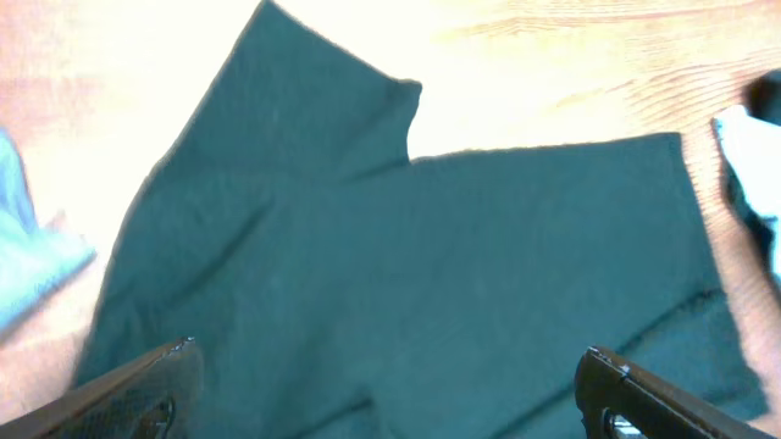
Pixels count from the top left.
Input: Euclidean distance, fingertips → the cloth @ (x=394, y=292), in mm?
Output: 226
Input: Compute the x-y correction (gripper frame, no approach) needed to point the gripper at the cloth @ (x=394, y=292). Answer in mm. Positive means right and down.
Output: [2, 120]
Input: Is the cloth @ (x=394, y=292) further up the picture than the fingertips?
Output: yes
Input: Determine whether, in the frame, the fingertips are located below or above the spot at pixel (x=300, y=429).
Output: above
